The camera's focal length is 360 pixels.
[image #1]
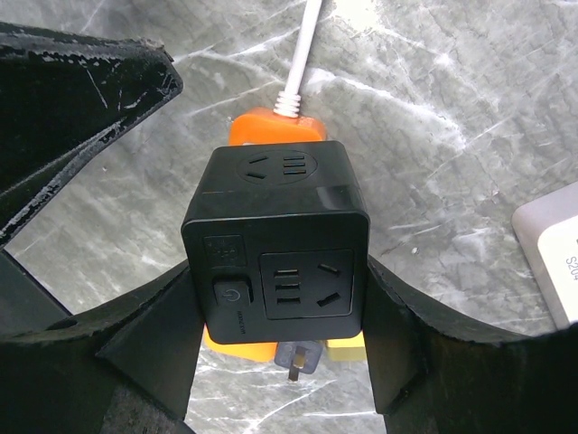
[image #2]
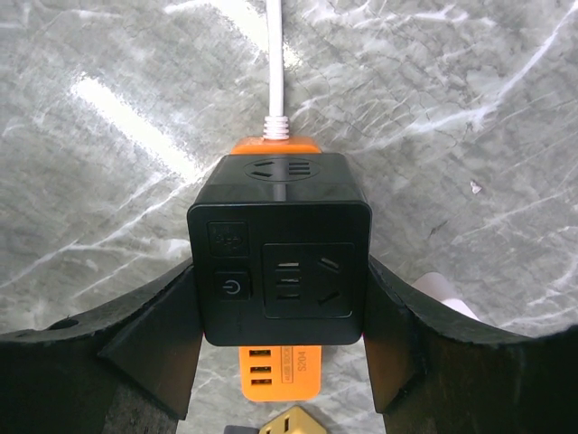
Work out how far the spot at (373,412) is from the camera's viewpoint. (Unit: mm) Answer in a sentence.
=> It's about 267 mm away.
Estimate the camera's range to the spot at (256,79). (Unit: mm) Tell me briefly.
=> Estimated at 190 mm.
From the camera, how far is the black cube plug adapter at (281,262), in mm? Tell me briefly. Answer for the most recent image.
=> 119 mm, roughly.
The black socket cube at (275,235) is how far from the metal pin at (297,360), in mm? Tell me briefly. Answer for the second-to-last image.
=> approx 136 mm
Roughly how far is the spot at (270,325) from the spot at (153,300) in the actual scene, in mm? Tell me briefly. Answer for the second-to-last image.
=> 51 mm
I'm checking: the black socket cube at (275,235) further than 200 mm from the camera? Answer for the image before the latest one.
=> No.
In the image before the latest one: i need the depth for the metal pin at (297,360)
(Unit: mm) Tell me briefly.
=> Roughly 219 mm from the viewpoint.
